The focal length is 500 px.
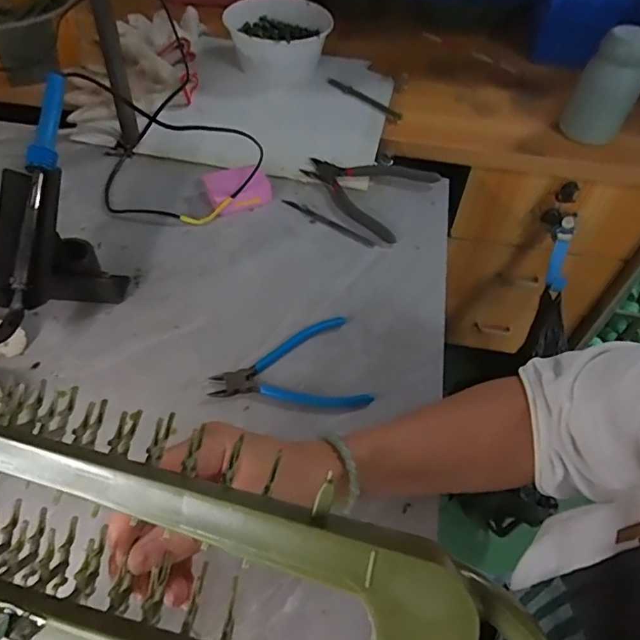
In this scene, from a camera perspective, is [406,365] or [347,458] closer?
[347,458]

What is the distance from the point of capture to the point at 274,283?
0.56 metres

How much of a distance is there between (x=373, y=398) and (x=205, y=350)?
0.17 meters

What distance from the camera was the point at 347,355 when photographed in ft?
1.66

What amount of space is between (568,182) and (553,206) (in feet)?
0.14

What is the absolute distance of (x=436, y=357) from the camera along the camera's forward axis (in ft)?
1.65

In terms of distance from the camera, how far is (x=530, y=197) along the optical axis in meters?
0.80

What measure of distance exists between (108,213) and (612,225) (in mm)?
754

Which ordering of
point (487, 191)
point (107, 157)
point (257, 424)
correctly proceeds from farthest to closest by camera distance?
point (487, 191), point (107, 157), point (257, 424)

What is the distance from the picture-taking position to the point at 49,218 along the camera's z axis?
0.48m

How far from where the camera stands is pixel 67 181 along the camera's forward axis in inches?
26.08

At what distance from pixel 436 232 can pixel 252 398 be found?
1.041ft

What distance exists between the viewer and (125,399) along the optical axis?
0.46 meters

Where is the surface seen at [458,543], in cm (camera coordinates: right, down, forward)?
(30.4, 48.9, 109.8)

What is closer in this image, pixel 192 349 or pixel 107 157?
pixel 192 349

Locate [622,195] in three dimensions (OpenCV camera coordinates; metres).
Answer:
(0.451, -0.186, 0.747)

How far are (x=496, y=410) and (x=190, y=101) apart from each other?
648 millimetres

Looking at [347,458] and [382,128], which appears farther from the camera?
[382,128]

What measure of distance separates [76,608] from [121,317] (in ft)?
1.19

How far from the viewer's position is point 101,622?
199mm

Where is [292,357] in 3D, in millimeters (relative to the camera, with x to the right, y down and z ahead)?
(-27, 37, 491)

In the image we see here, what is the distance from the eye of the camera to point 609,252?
0.84 meters

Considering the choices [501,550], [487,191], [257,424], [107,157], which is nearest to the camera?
[257,424]
